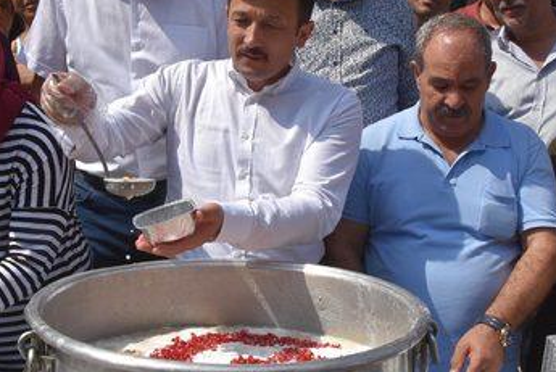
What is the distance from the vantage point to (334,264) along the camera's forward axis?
2.18m

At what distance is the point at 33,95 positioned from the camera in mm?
2330

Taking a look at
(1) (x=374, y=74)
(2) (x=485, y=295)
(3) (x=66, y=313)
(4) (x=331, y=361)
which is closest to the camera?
(4) (x=331, y=361)

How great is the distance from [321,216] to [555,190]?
69cm

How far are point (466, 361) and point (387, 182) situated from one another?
55 centimetres

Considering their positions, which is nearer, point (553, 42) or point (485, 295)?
point (485, 295)

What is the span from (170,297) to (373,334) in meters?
0.36

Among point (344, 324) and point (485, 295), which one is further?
point (485, 295)

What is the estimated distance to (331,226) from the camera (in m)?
1.81

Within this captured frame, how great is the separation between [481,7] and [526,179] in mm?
1155

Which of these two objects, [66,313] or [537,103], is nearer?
[66,313]

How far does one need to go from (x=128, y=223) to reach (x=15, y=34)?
5.40ft

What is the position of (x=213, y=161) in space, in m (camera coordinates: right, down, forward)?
(-0.15, -0.05, 1.93)

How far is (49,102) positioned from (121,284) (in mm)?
456

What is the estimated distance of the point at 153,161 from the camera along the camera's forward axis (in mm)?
2200

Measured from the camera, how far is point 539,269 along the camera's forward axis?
200 cm

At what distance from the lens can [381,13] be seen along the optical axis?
2.59 meters

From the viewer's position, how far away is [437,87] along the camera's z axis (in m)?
2.09

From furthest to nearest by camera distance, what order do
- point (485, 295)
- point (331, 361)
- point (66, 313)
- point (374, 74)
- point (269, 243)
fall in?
point (374, 74) > point (485, 295) > point (269, 243) > point (66, 313) > point (331, 361)

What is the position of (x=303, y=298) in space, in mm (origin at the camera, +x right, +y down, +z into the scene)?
(45, 196, 1498)

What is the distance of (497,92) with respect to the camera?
2608 mm

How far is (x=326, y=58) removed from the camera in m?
2.57

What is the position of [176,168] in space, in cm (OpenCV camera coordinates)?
(-24, -4, 200)
